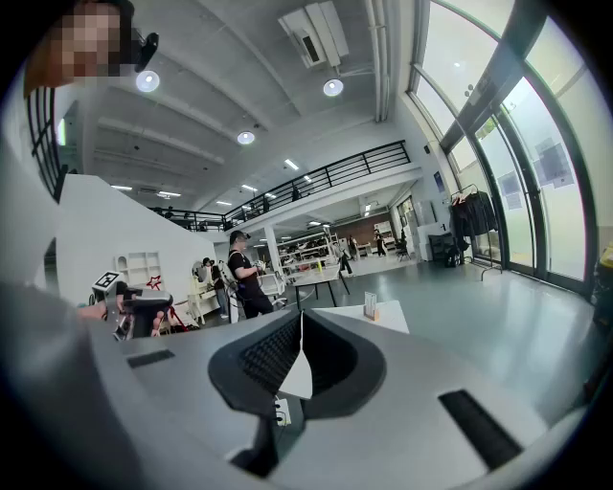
lens-to-surface at (241, 316) distance: 10 ft.
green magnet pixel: Can't see any green magnet.
